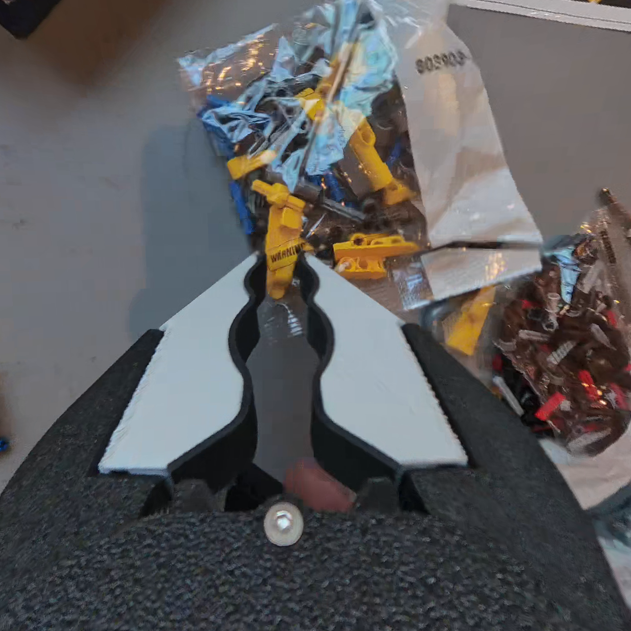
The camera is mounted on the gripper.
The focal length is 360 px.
Give me the depth of the spot at (350, 67). Report lengths in centimeters.
Answer: 13.5 centimetres.
How far is the spot at (545, 49) away from the spot at (163, 133)? Report lengths in centimeters.
Answer: 17.8 centimetres.
What distance separates the spot at (545, 49) from the camera? Report lengths in centimeters.
Answer: 16.7 centimetres.
